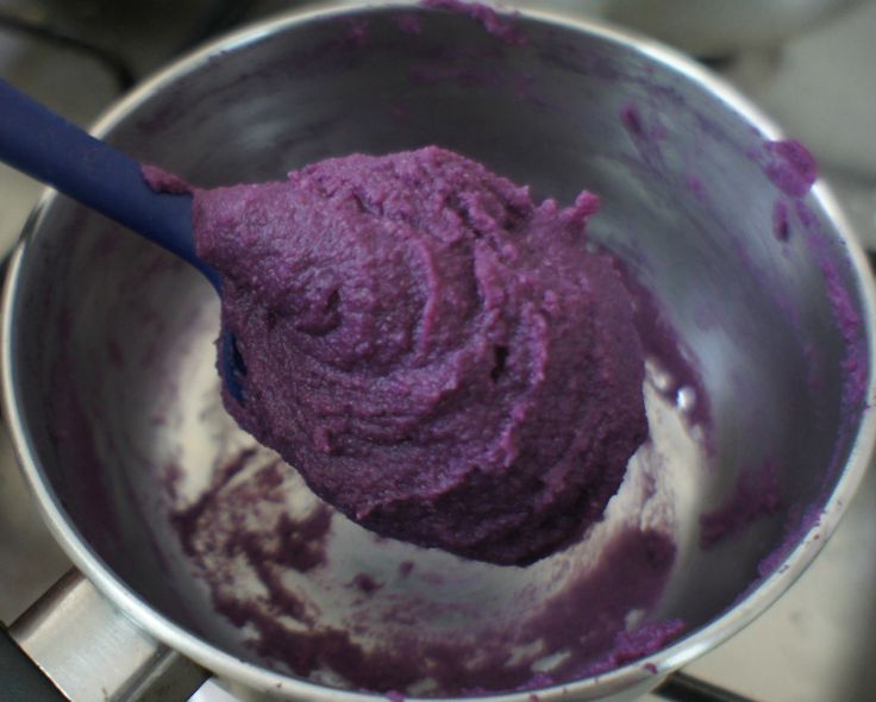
Not the length, the width: how wide is the scoop of purple paste at [432, 348]? I need it in cm. Digits only.
6.9
Tell me the distance from the camera to the scoop of purple paste at [432, 348]. I need it in cm. Digits only.
23.6
